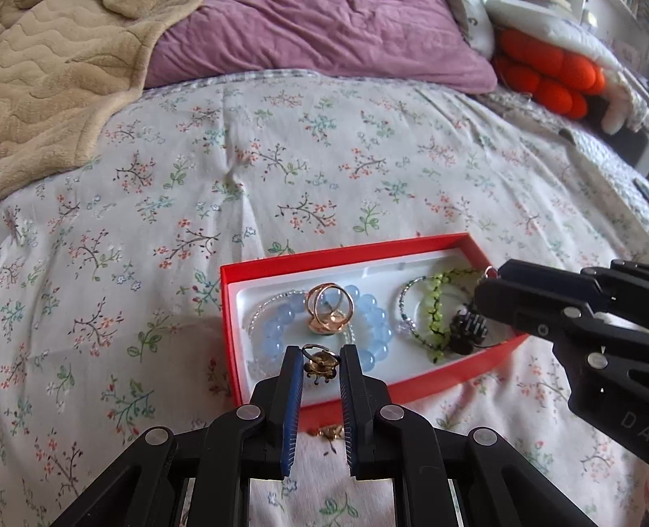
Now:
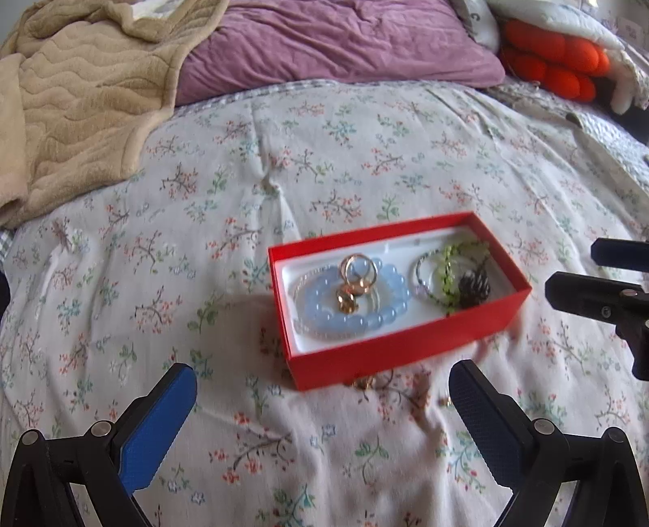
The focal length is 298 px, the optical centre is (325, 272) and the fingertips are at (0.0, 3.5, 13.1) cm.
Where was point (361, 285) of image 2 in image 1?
[333, 321]
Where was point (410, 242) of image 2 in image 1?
[393, 265]
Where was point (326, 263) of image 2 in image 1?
[291, 288]
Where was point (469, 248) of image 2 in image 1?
[461, 276]
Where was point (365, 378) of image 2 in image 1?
[332, 427]
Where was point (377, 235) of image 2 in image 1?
[355, 256]
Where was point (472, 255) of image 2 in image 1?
[464, 284]
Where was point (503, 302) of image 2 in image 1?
[501, 348]
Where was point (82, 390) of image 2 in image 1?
[22, 412]
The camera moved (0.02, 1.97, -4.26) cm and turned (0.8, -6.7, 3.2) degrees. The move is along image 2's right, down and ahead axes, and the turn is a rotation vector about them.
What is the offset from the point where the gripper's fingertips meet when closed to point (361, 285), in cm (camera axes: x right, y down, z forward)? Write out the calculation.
Same point in image 1: (333, 321)
Lens distortion: small
With the camera's turn undone = (333, 321) rotated by (-0.8, 6.7, -3.2) degrees = (371, 324)
Parallax in y = 324 − 285 = 39 px
Pixels from centre = 324 − 272 = 52 px
Depth = (focal length × move down − pixels from centre × move ahead) ÷ parallax = (298 × 1.97 − 52 × (-4.26)) ÷ 39 = (587.06 − (-221.52)) ÷ 39 = 808.58 ÷ 39 = 20.7 cm
Right of the camera = (x − centre x) × depth ÷ focal length = (361 − 325) × 20.7 ÷ 298 = 2.5 cm
Down from the camera = (y − centre y) × depth ÷ focal length = (285 − 272) × 20.7 ÷ 298 = 0.9 cm
From the fingertips = (right, down, depth) − fingertips = (2.5, 0.9, 20.7) − (0.0, 3.5, 13.1) = (2.5, -2.6, 7.6) cm
If I closed now, would that point be between the fingertips? no
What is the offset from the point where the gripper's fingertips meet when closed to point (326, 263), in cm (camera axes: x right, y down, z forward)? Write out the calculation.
Same point in image 1: (291, 288)
Lens distortion: small
With the camera's turn undone = (291, 288) rotated by (-0.8, 6.7, -3.2) degrees = (327, 293)
Parallax in y = 293 − 263 = 30 px
Pixels from centre = 293 − 272 = 21 px
Depth = (focal length × move down − pixels from centre × move ahead) ÷ parallax = (298 × 1.97 − 21 × (-4.26)) ÷ 30 = (587.06 − (-89.46)) ÷ 30 = 676.52 ÷ 30 = 22.6 cm
Right of the camera = (x − centre x) × depth ÷ focal length = (326 − 325) × 22.6 ÷ 298 = 0.1 cm
Down from the camera = (y − centre y) × depth ÷ focal length = (263 − 272) × 22.6 ÷ 298 = -0.7 cm
From the fingertips = (right, down, depth) − fingertips = (0.1, -0.7, 22.6) − (0.0, 3.5, 13.1) = (0.1, -4.2, 9.5) cm
If I closed now, would that point be between the fingertips? no
